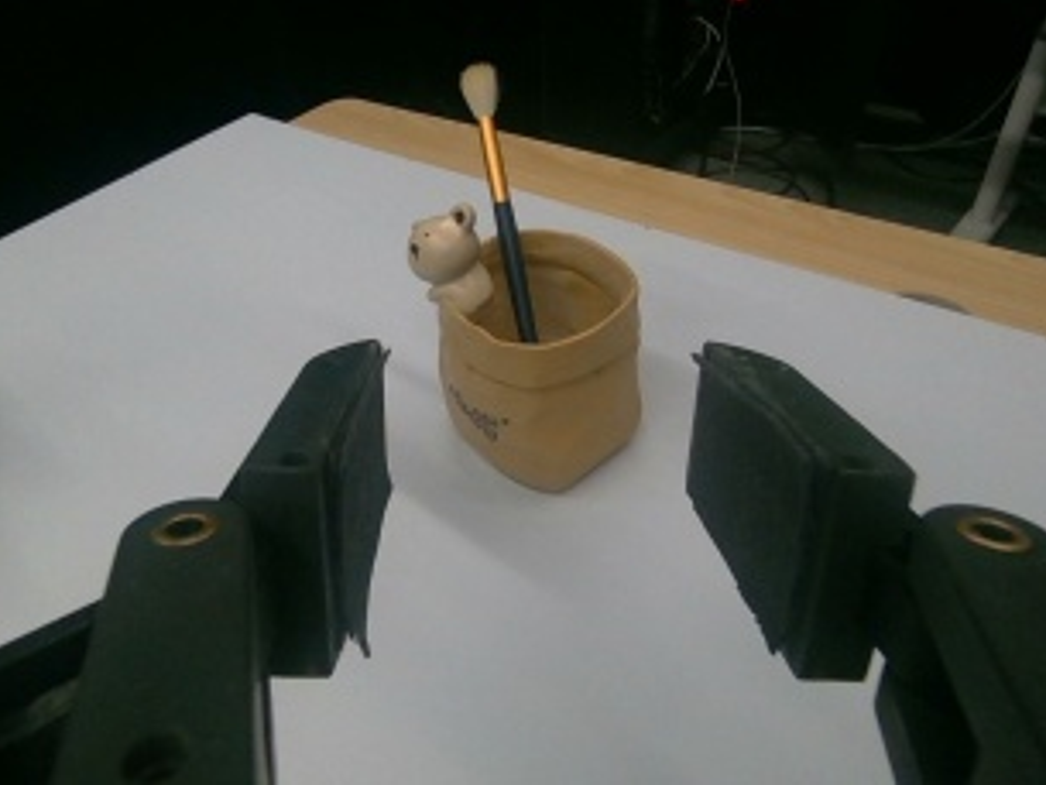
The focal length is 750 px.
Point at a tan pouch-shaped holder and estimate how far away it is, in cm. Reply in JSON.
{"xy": [543, 406], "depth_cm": 26.4}
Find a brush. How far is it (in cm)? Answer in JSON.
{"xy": [478, 77], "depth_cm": 29.3}
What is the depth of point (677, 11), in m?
1.781
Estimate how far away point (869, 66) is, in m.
1.540
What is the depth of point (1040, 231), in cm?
148.9
